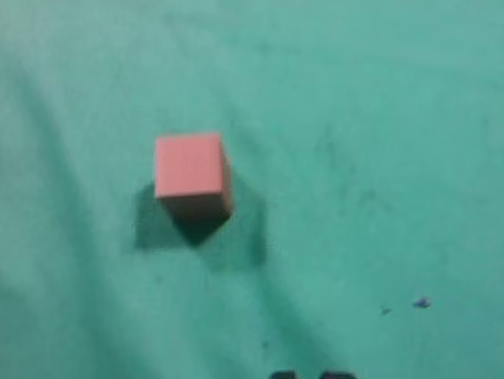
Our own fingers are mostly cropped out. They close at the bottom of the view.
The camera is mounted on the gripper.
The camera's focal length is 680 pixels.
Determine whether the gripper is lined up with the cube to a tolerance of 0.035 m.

No

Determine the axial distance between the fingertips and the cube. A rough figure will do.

0.19 m

